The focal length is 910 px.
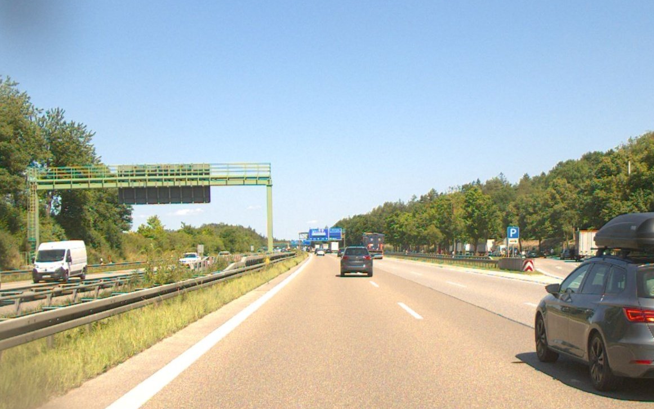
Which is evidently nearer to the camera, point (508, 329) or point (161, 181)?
point (508, 329)

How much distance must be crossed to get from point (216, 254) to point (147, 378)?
122 feet

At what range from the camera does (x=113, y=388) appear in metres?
10.4

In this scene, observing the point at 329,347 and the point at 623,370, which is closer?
the point at 623,370

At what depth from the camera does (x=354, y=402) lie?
31.0 feet

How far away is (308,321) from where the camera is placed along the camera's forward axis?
65.7 ft

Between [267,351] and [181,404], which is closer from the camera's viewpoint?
[181,404]

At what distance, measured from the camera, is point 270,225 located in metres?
79.3

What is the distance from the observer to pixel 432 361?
13.1 meters

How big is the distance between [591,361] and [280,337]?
302 inches

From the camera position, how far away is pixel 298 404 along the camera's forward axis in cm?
932

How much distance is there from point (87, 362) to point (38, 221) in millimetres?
71896

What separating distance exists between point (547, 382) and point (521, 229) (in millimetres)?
60670

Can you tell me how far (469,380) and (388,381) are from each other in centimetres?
104

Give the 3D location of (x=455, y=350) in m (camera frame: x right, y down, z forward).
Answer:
(2.07, 2.24, 14.50)

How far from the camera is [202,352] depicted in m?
14.1

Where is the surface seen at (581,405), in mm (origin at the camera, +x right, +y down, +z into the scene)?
(2636, 1979, 9273)

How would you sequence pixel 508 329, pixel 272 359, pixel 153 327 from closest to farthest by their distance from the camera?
pixel 272 359
pixel 153 327
pixel 508 329

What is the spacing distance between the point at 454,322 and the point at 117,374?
33.8 ft

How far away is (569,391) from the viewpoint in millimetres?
10139

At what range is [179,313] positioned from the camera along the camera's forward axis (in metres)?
18.2

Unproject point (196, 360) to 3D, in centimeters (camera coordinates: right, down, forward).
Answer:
(-188, 214, 1305)

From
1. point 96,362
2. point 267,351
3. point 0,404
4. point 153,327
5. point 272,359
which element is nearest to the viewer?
point 0,404
